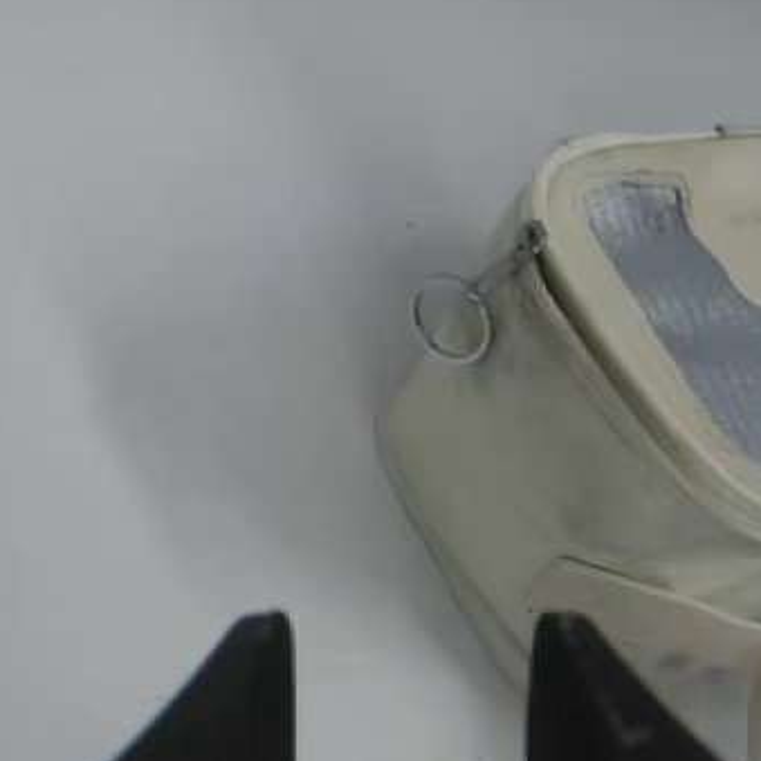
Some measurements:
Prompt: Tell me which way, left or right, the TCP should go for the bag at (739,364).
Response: Right

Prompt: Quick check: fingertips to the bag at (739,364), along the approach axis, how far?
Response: 0.21 m

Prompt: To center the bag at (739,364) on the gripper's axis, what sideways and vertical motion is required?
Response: Right 0.10 m and down 0.03 m

